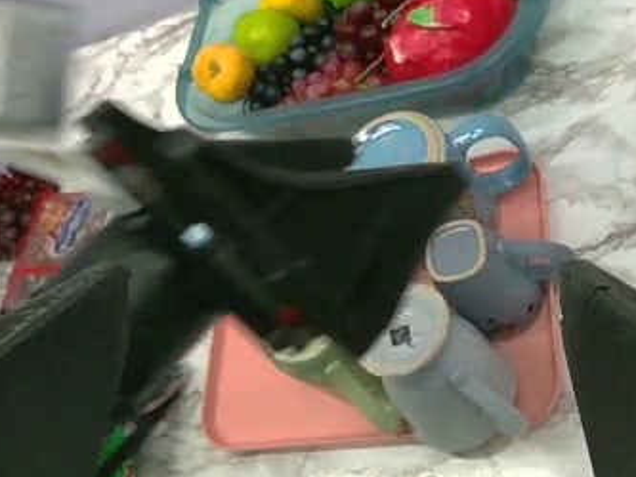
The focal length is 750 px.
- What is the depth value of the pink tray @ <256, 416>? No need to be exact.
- About 25 inches.
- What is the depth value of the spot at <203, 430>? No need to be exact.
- About 25 inches.
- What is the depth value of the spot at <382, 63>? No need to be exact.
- About 25 inches.
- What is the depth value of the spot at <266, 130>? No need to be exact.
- About 29 inches.
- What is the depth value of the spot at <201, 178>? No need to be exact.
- About 9 inches.
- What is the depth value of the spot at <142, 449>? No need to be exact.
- About 27 inches.
